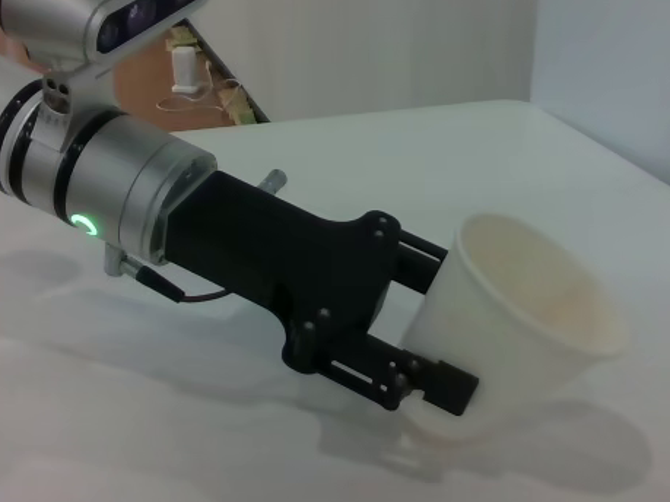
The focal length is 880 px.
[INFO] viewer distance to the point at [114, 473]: 36.2 centimetres
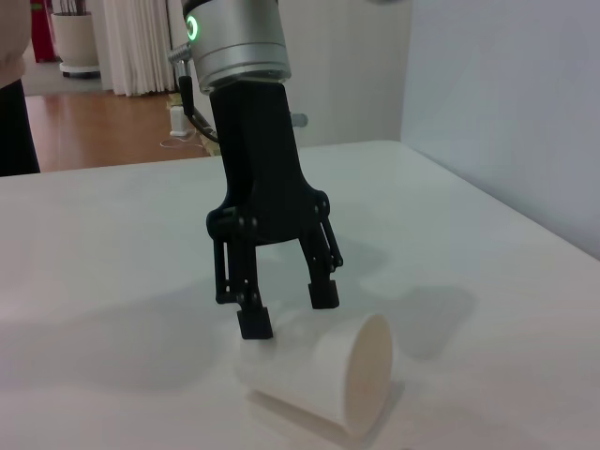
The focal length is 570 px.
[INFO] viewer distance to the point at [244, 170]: 29.8 centimetres
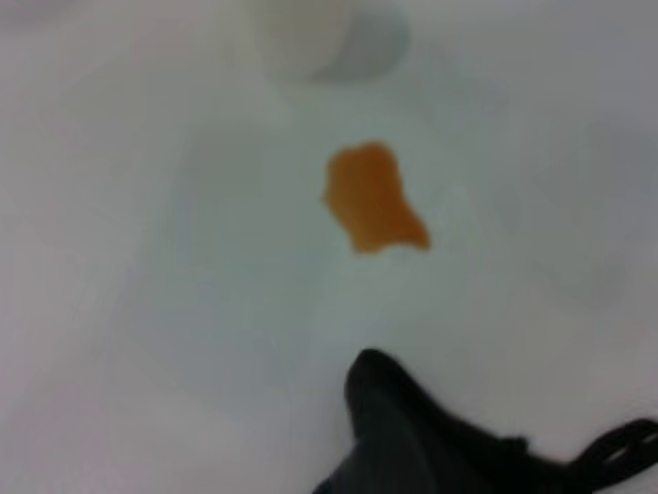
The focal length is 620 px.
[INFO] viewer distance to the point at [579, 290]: 26.1 centimetres
